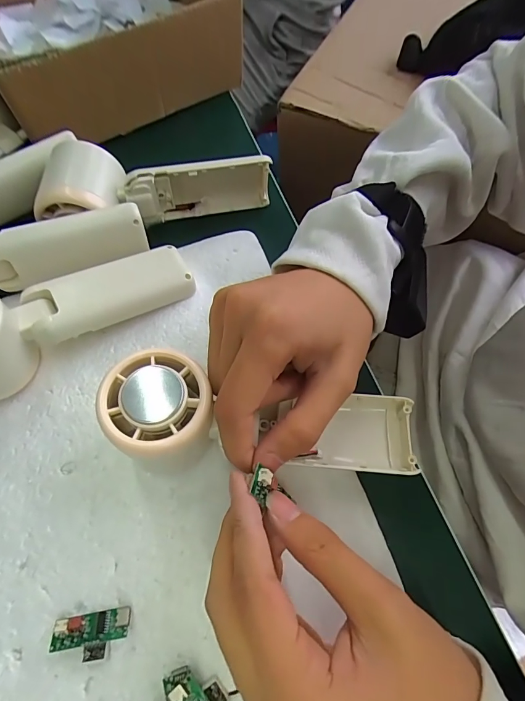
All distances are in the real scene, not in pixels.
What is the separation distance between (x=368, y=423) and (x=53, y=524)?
19.0cm

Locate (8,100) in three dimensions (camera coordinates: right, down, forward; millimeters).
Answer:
(-181, -177, 277)

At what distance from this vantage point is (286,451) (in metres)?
0.178

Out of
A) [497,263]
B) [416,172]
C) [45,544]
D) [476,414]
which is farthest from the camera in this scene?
[497,263]

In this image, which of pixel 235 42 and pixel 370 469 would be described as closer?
pixel 370 469

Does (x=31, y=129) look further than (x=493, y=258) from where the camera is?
No

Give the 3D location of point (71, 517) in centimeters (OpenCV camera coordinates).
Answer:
(-11.1, 9.7, 21.2)

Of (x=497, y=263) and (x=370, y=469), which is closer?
(x=370, y=469)

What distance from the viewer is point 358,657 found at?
0.437ft

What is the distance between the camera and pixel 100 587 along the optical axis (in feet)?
0.648

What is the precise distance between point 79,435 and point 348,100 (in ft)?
1.316

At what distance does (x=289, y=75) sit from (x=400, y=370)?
0.634 meters

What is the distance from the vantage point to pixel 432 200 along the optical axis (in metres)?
0.251

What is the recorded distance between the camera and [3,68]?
0.264 meters

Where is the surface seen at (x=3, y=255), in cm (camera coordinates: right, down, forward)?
(-16.4, -5.9, 23.9)

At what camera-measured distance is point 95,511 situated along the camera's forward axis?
0.214 metres

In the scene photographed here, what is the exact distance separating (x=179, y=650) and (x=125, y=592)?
4.1 cm

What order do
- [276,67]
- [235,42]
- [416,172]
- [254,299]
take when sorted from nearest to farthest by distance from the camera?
1. [254,299]
2. [416,172]
3. [235,42]
4. [276,67]

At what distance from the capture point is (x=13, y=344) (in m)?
0.223

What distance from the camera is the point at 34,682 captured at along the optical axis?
180mm

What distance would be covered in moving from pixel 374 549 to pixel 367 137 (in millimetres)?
366

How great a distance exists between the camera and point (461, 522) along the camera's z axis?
314mm

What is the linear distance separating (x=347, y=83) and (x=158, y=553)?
46.4 centimetres
